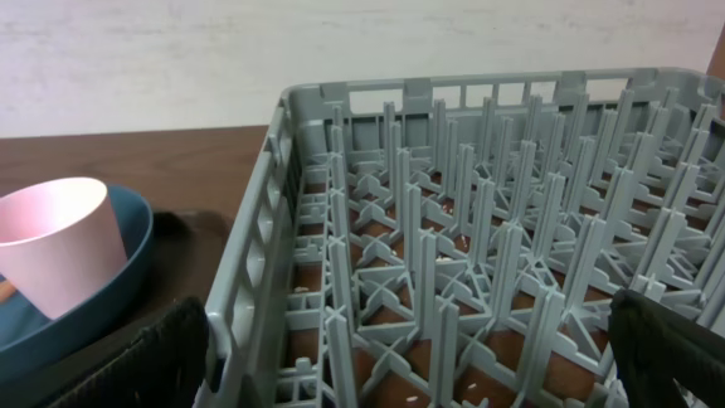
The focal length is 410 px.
Q1. How far forward until the jaws are level with the pink cup, in cm?
A1. 13.8 cm

Q2. Where's the pink cup relative to the claw, left or right?
A2. left

